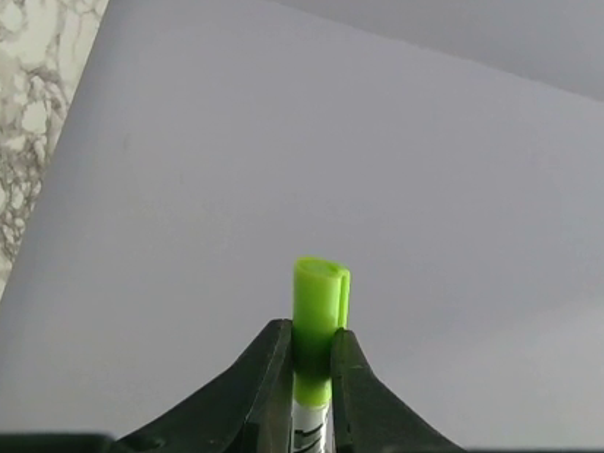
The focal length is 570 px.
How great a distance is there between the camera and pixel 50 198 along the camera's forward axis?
2.505ft

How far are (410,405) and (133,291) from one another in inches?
15.35

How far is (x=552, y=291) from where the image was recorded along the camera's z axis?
770 mm

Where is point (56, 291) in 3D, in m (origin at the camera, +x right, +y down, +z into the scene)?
(-0.314, 0.084, 0.741)

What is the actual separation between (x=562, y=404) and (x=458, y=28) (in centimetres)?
52.4

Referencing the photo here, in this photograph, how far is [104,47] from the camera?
81.1 cm

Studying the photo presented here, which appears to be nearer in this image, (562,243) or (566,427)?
(566,427)

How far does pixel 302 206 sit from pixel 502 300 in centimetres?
30.2

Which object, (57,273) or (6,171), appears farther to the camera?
(57,273)

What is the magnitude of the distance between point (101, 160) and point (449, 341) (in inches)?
20.59

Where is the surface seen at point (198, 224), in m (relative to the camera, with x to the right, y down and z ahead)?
(-0.137, -0.002, 0.769)

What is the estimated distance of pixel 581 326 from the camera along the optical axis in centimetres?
76.1

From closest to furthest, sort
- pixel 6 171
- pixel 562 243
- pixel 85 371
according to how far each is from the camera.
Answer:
pixel 6 171, pixel 85 371, pixel 562 243

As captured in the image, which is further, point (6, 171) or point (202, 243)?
point (202, 243)

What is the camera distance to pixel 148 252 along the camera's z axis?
0.758 metres

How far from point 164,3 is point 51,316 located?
1.488 feet

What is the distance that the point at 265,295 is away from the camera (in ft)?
2.473

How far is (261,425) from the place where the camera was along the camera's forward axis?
0.089 metres

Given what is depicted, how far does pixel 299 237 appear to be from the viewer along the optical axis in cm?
77.1

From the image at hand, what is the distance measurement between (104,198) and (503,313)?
55.6 cm

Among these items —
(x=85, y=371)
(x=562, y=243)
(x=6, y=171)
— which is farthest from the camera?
(x=562, y=243)

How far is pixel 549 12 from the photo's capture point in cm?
68.8

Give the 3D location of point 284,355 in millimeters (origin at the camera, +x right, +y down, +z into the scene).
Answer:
(-4, 29, 128)
